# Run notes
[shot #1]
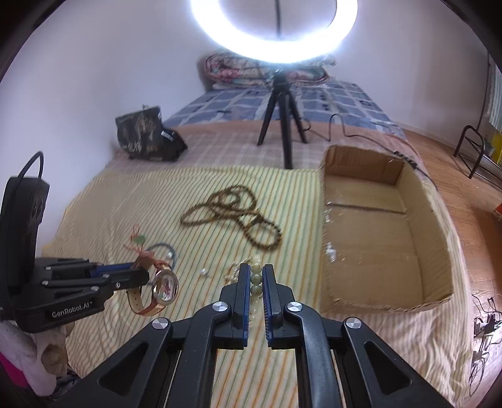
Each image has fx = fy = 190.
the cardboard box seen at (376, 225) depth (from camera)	25.1 cm
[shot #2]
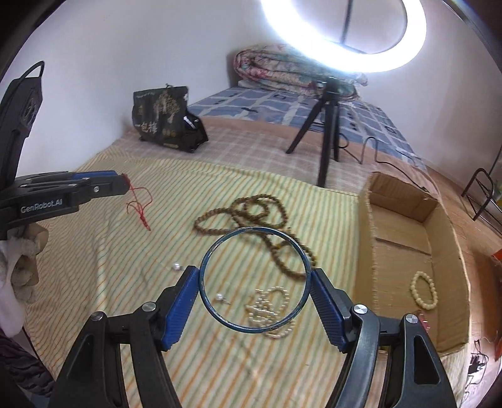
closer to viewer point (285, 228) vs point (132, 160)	point (285, 228)
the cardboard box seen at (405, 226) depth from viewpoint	25.6 cm
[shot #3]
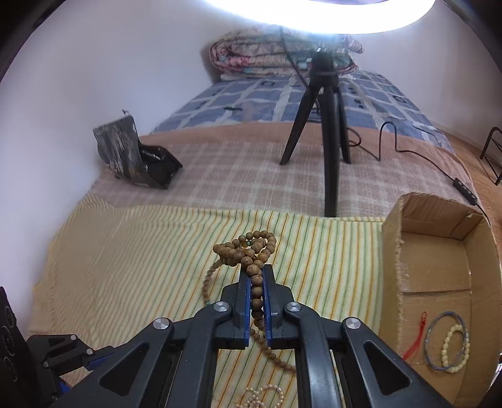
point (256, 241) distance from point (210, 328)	7.8 cm
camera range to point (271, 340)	6.4 cm
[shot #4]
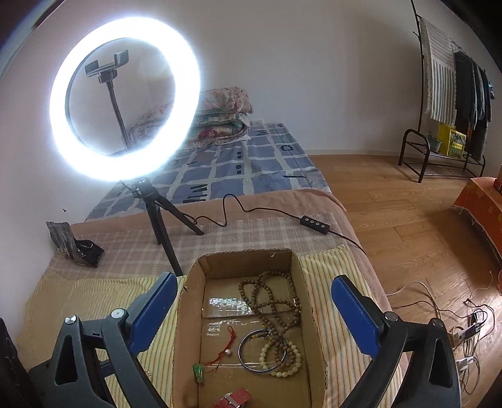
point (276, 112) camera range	136.5 cm
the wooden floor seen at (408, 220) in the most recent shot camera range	83.7 cm
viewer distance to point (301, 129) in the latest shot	145.8 cm
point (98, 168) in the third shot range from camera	42.4 cm
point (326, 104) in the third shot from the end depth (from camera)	26.6 cm
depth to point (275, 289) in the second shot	20.1 cm
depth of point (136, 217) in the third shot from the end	26.4 cm
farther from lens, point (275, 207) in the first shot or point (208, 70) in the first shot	point (208, 70) in the first shot
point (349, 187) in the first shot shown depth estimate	30.5 cm
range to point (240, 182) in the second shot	32.1 cm
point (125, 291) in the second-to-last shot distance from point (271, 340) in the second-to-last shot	23.9 cm
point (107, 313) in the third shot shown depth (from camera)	19.1 cm
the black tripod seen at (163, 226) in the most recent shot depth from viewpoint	33.8 cm
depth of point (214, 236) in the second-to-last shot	23.9 cm
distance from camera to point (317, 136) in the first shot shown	45.2 cm
